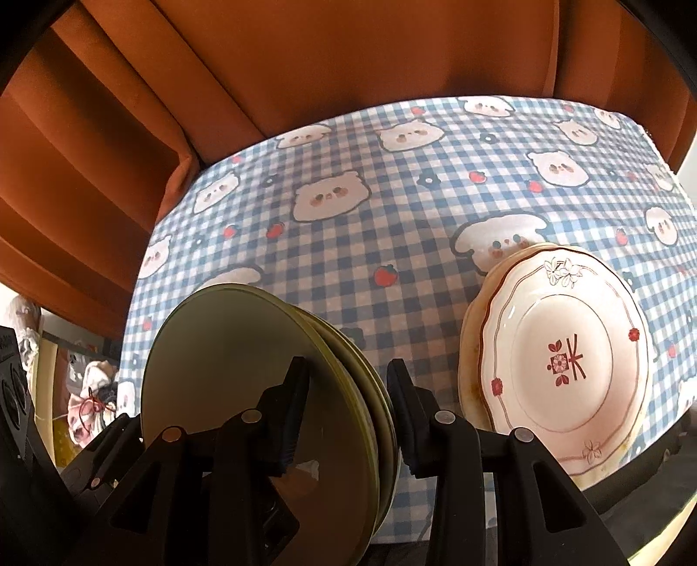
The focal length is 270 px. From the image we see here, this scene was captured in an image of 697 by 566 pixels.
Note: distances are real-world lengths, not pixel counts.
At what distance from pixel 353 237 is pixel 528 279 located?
17.9 cm

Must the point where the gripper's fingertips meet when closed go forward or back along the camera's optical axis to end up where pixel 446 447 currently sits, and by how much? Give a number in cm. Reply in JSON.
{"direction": "back", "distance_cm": 6.8}

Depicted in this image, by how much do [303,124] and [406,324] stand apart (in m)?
0.408

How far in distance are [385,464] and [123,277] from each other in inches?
32.80

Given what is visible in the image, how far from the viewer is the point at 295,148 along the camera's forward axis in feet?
1.246

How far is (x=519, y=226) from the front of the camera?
23.7 cm

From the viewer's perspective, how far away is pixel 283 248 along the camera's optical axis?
301 mm

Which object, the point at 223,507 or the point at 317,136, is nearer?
the point at 223,507

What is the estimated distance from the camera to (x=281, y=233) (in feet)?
1.022

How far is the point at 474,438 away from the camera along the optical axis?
0.204 feet

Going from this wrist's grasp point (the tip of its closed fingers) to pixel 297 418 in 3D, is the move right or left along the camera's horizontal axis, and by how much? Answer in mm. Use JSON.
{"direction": "left", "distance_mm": 17}

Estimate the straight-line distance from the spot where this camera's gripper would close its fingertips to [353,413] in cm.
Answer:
5.2

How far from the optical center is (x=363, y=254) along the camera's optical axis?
27.0 centimetres

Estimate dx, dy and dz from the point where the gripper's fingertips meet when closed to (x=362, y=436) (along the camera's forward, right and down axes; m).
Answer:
(-0.056, 0.004, 0.005)

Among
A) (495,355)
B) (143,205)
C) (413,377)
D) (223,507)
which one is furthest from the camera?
(143,205)

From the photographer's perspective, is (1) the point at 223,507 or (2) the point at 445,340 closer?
(1) the point at 223,507

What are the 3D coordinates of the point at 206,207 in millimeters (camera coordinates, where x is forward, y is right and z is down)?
(387, -233, -153)

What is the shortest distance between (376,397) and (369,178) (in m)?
0.294

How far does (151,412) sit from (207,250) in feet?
0.935

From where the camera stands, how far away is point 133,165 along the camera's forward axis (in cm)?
37.6

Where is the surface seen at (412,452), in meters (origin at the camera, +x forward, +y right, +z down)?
(0.065, 0.019, 0.043)

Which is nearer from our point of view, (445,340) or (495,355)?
(495,355)

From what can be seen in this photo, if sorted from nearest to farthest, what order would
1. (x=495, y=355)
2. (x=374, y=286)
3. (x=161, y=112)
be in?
(x=495, y=355) → (x=374, y=286) → (x=161, y=112)

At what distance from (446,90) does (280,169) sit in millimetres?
331

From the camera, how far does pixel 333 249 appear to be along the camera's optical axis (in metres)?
0.282

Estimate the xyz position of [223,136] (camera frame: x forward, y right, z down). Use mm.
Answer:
(385, -222, -293)

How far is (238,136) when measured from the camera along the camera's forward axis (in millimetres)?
396
